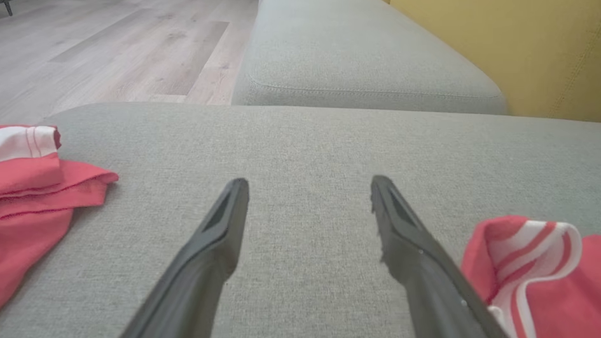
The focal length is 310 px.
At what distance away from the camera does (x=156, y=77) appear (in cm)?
135.7

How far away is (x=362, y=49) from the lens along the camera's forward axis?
66.0 cm

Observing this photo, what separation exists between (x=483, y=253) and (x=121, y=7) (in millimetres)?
3001

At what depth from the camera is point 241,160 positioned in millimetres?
302

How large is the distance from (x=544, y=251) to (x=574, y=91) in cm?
60.3

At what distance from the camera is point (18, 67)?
136.3 cm

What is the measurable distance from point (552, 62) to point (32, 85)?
5.596ft

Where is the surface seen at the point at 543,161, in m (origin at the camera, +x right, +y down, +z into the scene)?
(0.266, -0.009, 0.327)

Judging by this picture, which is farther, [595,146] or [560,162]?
[595,146]

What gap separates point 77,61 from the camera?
144.9 centimetres

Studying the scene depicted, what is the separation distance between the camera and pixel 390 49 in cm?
68.0

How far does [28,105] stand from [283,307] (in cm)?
136.9

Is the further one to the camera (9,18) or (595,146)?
(9,18)

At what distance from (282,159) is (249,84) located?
331 mm

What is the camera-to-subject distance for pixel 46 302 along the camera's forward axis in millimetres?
188

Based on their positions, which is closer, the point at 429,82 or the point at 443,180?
the point at 443,180

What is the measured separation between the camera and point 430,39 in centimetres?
81.9

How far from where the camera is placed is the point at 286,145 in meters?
0.33

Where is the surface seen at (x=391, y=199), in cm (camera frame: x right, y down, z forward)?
(2.7, 0.9, 9.3)

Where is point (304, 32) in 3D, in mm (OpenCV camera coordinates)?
(9, -335, 747)

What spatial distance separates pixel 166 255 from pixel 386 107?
0.48 m

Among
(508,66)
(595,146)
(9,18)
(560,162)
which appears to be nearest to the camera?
(560,162)

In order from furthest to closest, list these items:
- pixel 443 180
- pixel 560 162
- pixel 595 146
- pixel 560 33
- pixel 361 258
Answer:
1. pixel 560 33
2. pixel 595 146
3. pixel 560 162
4. pixel 443 180
5. pixel 361 258
